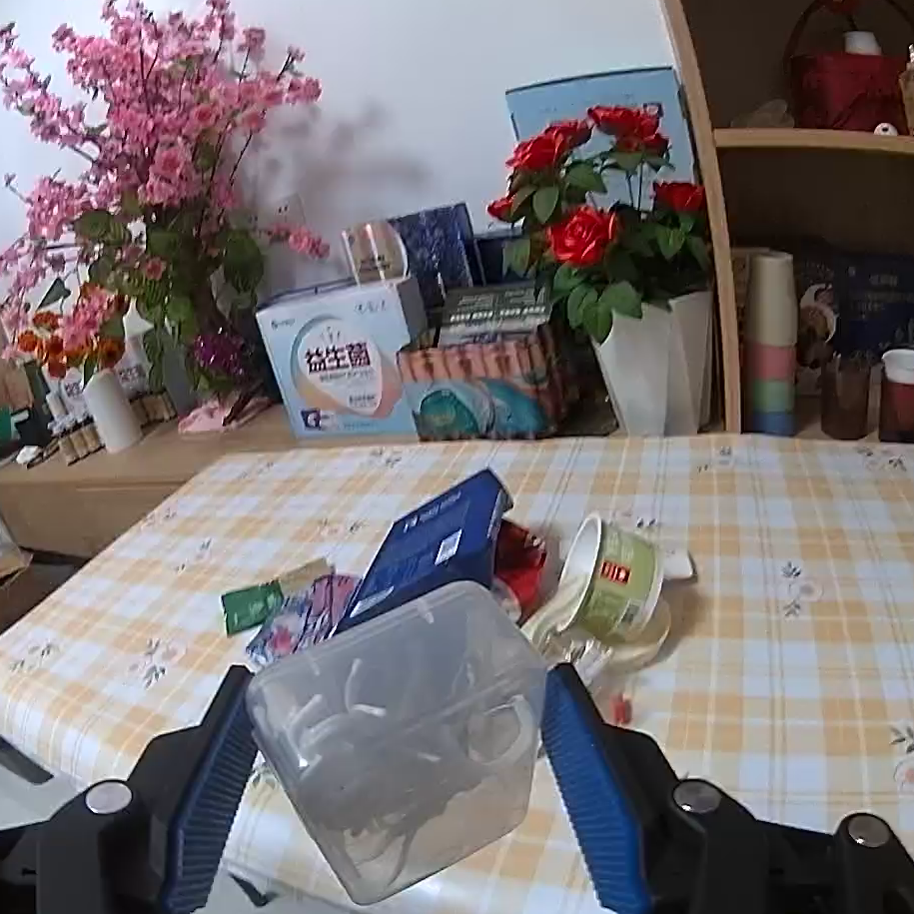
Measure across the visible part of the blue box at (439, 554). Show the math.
True size ≈ 14.2 cm
Edge pixels: (348, 609), (501, 518)
Size in the image = √((501 - 348)² + (609 - 518)²) = 178 px
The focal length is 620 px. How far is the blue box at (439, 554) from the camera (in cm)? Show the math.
Depth = focal length × true size / size in the image = 620 × 14.2 / 178 = 49.5 cm
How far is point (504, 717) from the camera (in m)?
0.109
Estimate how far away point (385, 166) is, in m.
1.020
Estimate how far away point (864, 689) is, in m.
0.319
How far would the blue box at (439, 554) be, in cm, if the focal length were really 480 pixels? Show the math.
Depth = focal length × true size / size in the image = 480 × 14.2 / 178 = 38.3 cm
